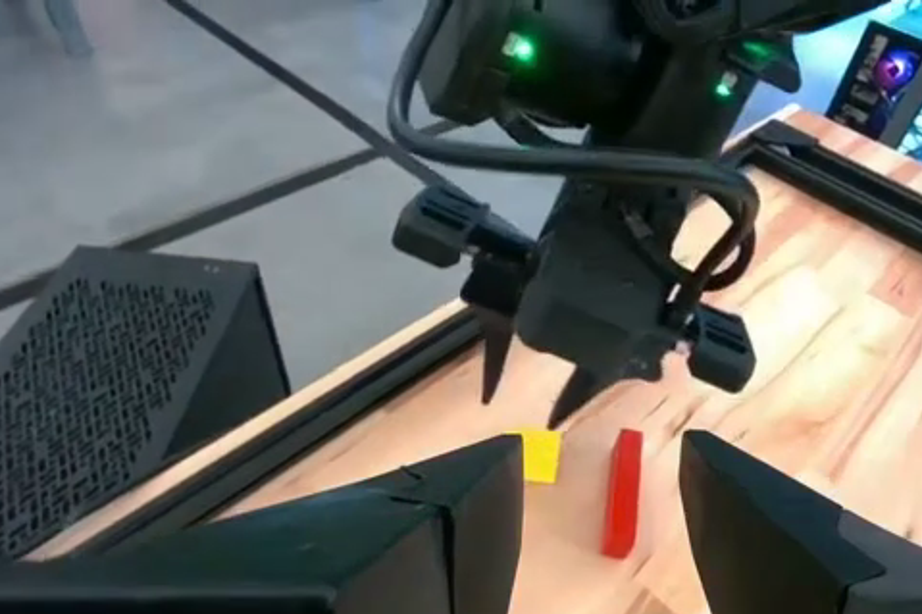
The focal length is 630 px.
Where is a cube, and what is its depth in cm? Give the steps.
Location: (537, 457)
Edges: (537, 430), (537, 484)
Size in the image = 484 - 430 = 54 px
Real size ≈ 3.3 cm
Distance = focal length × real size / size in the image = 630 × 3.3 / 54 = 38.5 cm
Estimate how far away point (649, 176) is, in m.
0.212
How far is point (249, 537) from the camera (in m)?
0.053
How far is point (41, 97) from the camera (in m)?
2.143
